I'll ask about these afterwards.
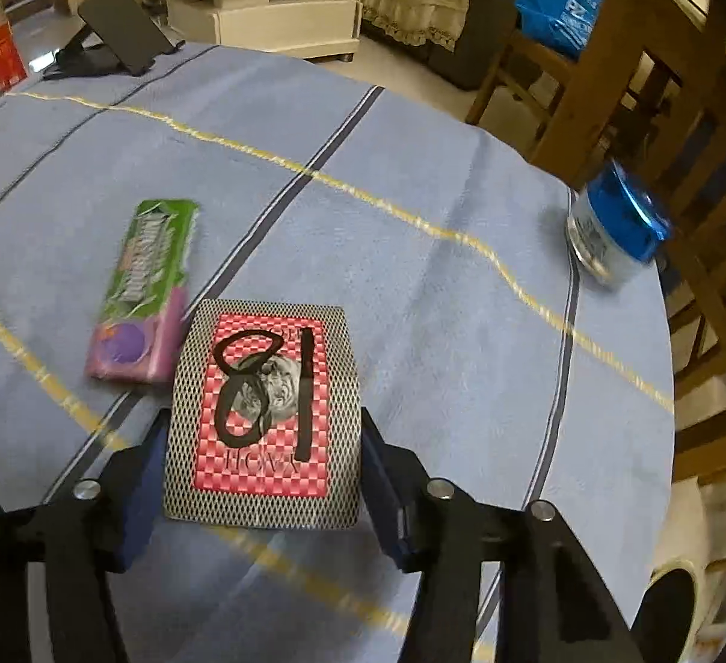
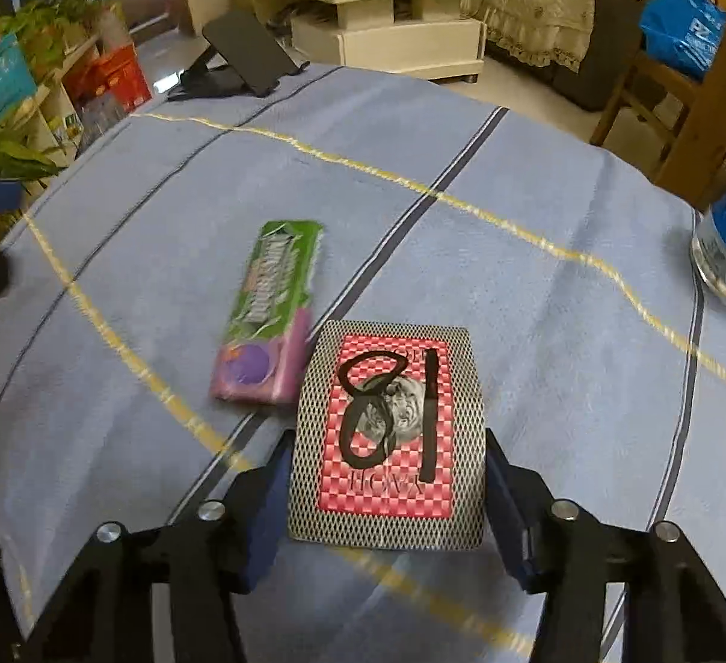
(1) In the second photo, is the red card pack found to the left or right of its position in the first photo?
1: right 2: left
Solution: 1
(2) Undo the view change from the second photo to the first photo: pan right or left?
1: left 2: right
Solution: 1
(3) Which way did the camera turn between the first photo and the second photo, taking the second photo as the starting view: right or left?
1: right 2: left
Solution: 1
